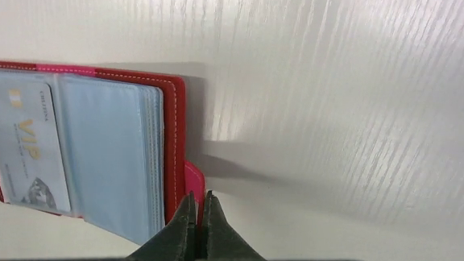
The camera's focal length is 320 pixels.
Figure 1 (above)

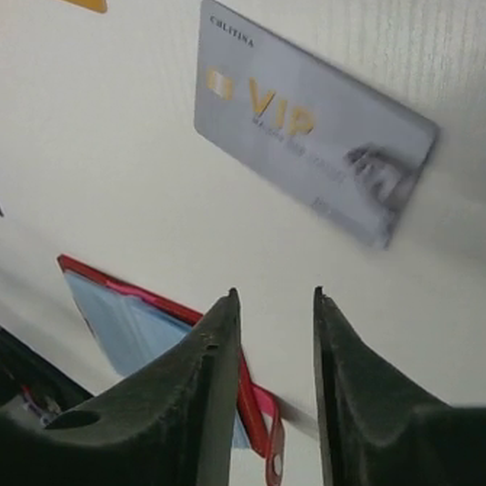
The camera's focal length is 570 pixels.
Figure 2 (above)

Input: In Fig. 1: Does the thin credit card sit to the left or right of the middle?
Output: Left
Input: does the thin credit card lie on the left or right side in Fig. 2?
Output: Right
